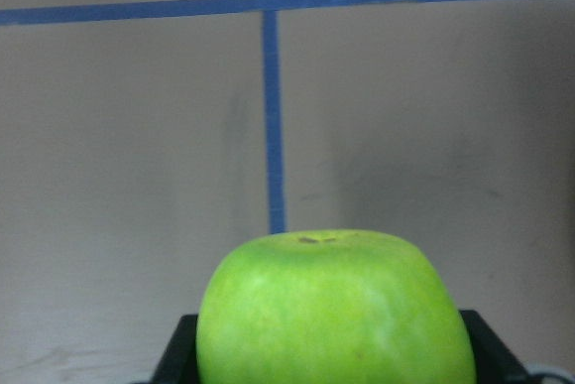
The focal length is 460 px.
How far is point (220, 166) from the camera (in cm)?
27.0
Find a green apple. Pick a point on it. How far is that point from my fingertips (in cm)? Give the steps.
Where the fingertips would meet: pixel (326, 327), depth ≈ 16.0 cm
Green apple: pixel (335, 315), depth ≈ 12.5 cm
Ahead = object depth - fingertip depth = 12.5 - 16.0 = -3.5 cm
Right of the fingertips ≈ 0.0 cm
Down from the fingertips ≈ -1.6 cm
Distance = √(ahead² + right² + down²) = √((-3.5)² + 0.0² + (-1.6)²) = 3.8 cm
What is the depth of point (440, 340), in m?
0.126
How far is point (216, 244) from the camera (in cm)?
26.7
